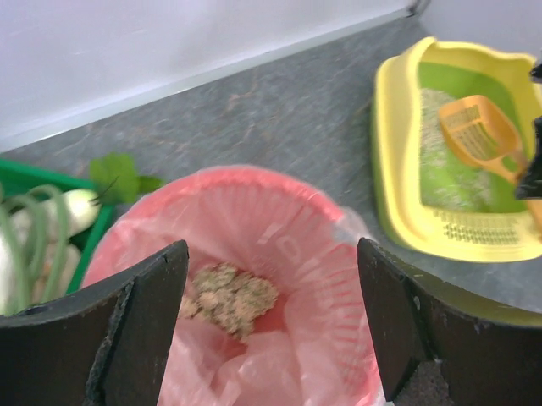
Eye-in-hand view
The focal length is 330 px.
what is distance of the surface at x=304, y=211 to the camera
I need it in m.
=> That's 0.328 m.
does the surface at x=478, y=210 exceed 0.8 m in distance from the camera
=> No
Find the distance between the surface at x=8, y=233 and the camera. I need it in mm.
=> Looks like 354 mm.
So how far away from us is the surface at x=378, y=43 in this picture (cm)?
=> Around 70.2 cm.
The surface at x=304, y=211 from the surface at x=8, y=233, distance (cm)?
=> I get 31.9 cm.
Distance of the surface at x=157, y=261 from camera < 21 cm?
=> Yes
